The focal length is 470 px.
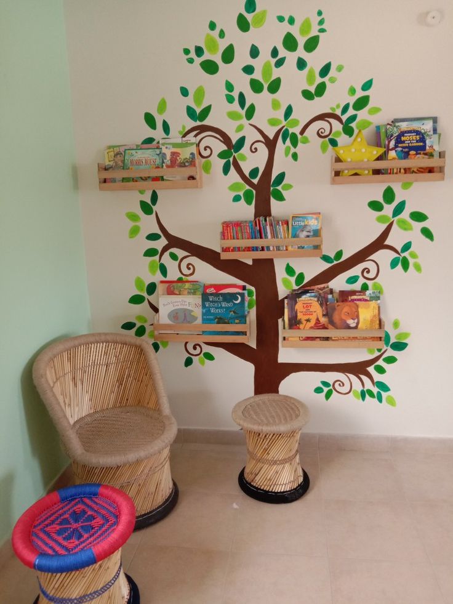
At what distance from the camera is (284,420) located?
2.33 m

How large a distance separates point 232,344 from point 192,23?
1.72m

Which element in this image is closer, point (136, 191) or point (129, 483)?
point (129, 483)

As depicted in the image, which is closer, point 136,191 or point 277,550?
point 277,550

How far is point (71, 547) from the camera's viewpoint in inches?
61.4

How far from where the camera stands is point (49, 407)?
2094mm

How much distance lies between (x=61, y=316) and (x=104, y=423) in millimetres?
607

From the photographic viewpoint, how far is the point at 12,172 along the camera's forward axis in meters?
2.06

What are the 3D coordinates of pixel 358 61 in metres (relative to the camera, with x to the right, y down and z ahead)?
(0.65, -1.19, 2.35)

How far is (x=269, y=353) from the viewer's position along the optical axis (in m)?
2.74

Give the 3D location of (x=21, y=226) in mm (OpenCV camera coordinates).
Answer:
(-922, -337, 2129)

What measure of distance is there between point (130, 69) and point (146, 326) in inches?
55.3

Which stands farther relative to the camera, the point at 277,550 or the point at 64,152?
the point at 64,152

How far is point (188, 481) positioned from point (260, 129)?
191cm

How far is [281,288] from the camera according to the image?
2648mm

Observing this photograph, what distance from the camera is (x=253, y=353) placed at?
275cm

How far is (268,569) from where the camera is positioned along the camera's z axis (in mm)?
1944

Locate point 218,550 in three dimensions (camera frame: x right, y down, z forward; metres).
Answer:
(-0.03, 1.08, 2.05)

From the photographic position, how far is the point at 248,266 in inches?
104

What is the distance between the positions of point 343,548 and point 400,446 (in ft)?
2.93

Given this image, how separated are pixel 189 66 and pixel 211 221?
0.80m
